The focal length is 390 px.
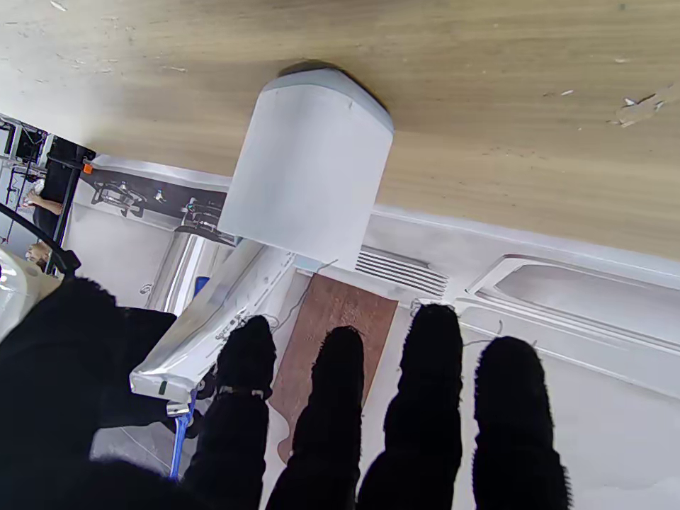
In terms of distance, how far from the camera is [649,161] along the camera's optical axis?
0.847 feet

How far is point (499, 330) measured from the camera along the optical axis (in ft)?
1.75

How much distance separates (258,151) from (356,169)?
0.06m

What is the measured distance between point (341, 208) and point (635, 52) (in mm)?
149

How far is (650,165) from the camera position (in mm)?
262

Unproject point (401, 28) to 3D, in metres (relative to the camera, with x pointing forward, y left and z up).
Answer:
(0.190, -0.028, 0.106)

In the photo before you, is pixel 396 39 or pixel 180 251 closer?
pixel 396 39

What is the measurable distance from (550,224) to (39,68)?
592 mm

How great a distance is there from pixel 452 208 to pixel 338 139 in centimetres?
29.6

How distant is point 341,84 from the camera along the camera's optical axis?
0.766 feet

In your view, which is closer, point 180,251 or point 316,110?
point 316,110

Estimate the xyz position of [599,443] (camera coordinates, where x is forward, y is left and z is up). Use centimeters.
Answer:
(50.6, -32.1, -23.5)

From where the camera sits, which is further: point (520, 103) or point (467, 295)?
point (467, 295)

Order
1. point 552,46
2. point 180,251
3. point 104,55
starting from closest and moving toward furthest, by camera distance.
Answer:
point 552,46
point 104,55
point 180,251

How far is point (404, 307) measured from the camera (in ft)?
2.06

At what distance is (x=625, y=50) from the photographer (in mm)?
169

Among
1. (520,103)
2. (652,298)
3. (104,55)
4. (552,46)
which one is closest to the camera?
(552,46)

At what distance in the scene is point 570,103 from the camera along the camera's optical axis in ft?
0.71

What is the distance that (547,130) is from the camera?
0.828 ft

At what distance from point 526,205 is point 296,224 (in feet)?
0.90

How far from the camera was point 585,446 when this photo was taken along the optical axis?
0.51 metres

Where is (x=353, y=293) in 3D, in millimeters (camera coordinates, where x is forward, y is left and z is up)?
(665, -21, -66)

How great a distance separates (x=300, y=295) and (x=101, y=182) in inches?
27.28
